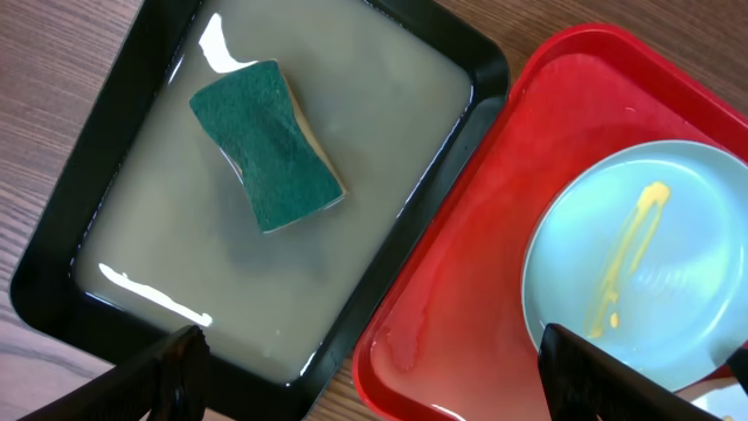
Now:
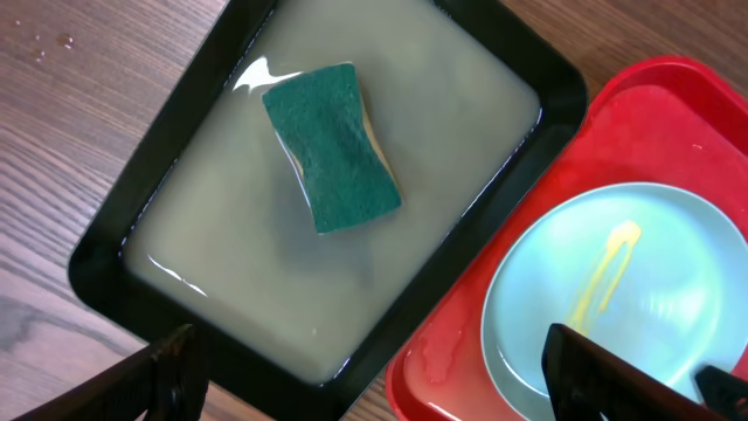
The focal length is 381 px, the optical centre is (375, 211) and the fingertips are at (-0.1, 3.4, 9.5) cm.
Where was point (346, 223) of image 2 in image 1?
[288, 219]
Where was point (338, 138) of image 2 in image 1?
[270, 135]
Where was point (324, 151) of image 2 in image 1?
[258, 150]
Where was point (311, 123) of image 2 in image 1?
[241, 123]
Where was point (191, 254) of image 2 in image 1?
[141, 266]
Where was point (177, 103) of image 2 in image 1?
[101, 115]
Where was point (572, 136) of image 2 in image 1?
[501, 111]
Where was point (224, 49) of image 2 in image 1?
[148, 58]
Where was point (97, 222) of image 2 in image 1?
[36, 242]
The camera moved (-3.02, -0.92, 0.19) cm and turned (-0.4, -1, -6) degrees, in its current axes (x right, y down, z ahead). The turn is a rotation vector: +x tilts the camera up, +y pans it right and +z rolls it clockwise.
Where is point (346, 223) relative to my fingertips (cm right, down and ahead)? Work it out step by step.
Match in image 1: (288, 219)
Lens distortion: small
Corrected for the turn = (288, 219) rotated by (0.4, 1, 6) degrees = (295, 208)
Disparity in x = 295 - 346 = -51 px
Pixels from centre = 295 - 375 = -80 px
Depth = (focal length · move right - pixels from centre · move ahead) / disparity = (381 · (-3.02) - (-80) · 0.19) / (-51) = (-1150.62 - (-15.2)) / (-51) = -1135.42 / (-51) = 22.3 cm
Right of the camera = (x - centre x) · depth / focal length = (346 - 375) · 22.3 / 381 = -1.7 cm
Down from the camera = (y - centre y) · depth / focal length = (223 - 211) · 22.3 / 381 = 0.7 cm
Offset = (right, down, depth) - fingertips = (-1.7, 0.7, 22.3) - (-0.1, 3.4, 9.5) = (-1.6, -2.7, 12.8) cm
Between the fingers? no
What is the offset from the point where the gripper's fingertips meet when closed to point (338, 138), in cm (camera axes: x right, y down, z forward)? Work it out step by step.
Match in image 1: (270, 135)
Lens distortion: small
Corrected for the turn = (270, 135) rotated by (0.4, 1, 6) degrees = (286, 122)
Disparity in x = 286 - 338 = -52 px
Pixels from centre = 286 - 375 = -89 px
Depth = (focal length · move right - pixels from centre · move ahead) / disparity = (381 · (-3.02) - (-89) · 0.19) / (-52) = (-1150.62 - (-16.91)) / (-52) = -1133.71 / (-52) = 21.8 cm
Right of the camera = (x - centre x) · depth / focal length = (338 - 375) · 21.8 / 381 = -2.1 cm
Down from the camera = (y - centre y) · depth / focal length = (138 - 211) · 21.8 / 381 = -4.2 cm
Offset = (right, down, depth) - fingertips = (-2.1, -4.2, 21.8) - (-0.1, 3.4, 9.5) = (-2.0, -7.6, 12.3) cm
Between the fingers? no
